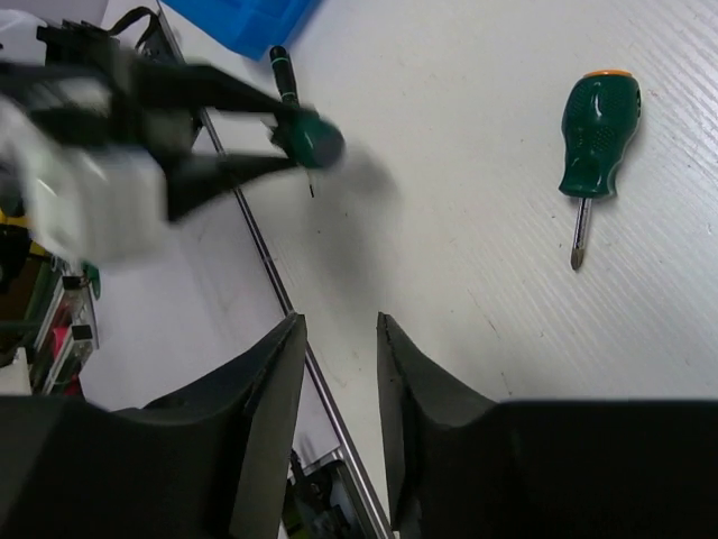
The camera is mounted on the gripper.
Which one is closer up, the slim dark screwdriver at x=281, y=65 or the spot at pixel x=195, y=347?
The slim dark screwdriver at x=281, y=65 is closest.

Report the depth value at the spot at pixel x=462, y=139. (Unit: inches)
Its depth is about 11.3in.

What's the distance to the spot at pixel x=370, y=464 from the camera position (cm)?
Its depth is about 34.0cm.

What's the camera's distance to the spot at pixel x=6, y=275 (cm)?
Its depth is about 205.2cm.

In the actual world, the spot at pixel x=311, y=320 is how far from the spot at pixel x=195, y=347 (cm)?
Just about 21.2cm.

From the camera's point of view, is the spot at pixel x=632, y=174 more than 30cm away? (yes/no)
no

